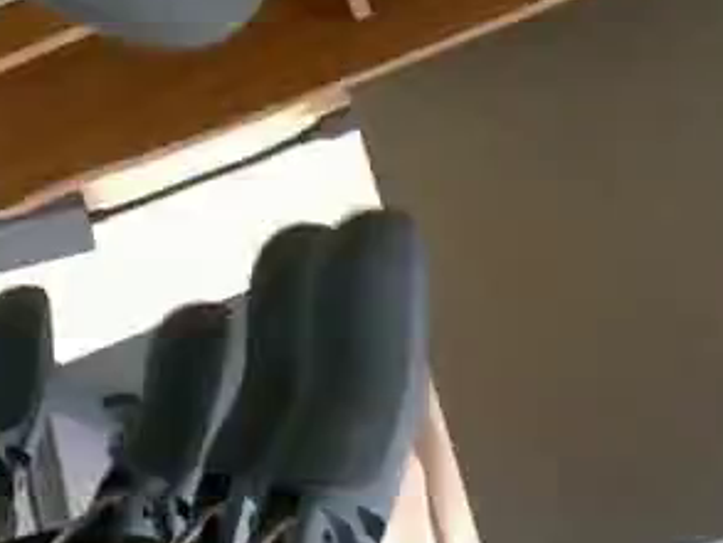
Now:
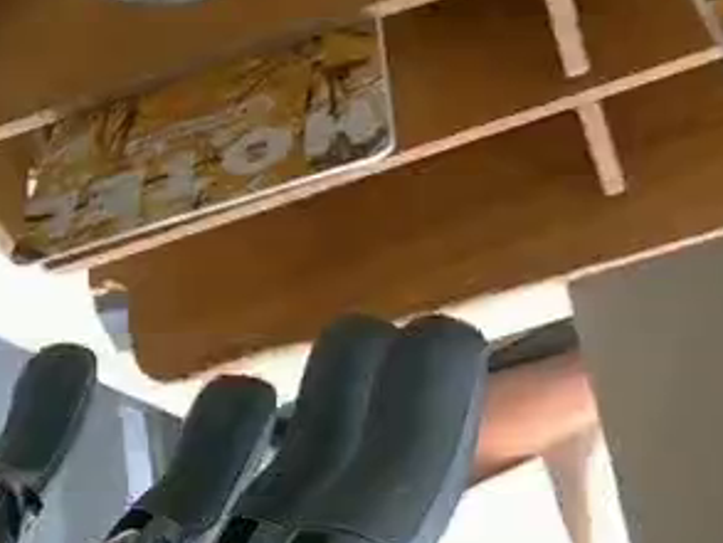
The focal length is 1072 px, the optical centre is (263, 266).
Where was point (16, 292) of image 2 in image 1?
out of view
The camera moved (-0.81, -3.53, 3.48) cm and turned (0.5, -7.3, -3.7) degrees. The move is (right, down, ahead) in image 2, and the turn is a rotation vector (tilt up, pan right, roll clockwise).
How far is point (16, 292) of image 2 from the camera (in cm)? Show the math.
In image 1: out of view, so can't triangulate
Depth ≈ 44.1 cm
